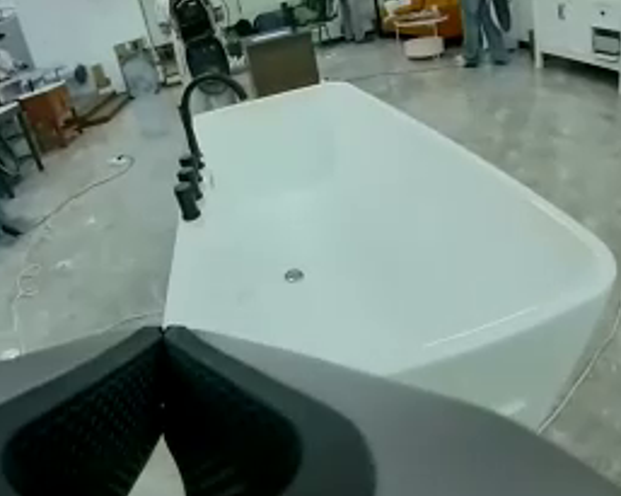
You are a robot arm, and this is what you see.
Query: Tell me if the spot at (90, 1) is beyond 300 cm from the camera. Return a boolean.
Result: true
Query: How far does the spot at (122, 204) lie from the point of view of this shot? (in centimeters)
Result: The z-distance from the camera to the spot at (122, 204) is 214.5 cm.
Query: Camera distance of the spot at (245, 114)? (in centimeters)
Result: Along the camera's viewing axis, the spot at (245, 114) is 158.0 cm out.
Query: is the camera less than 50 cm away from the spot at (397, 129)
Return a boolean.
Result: false
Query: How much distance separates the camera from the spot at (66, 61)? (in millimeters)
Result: Seen from the camera, the spot at (66, 61) lies at a depth of 4318 mm.
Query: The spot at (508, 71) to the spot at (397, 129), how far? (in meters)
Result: Between the spot at (508, 71) and the spot at (397, 129), the distance is 3.038 m.
